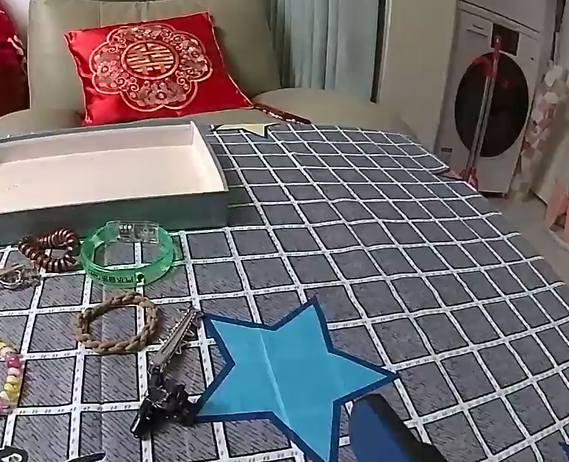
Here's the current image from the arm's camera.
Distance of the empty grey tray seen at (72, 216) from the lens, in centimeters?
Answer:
32.0 cm
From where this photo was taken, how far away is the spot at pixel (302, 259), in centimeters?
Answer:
35.2 cm
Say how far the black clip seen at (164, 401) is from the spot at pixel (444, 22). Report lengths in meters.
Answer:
1.352 m
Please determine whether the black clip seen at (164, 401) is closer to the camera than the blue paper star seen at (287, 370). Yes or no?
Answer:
yes
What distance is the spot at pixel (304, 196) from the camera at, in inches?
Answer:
17.8 in
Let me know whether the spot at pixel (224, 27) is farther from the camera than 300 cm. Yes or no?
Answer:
no
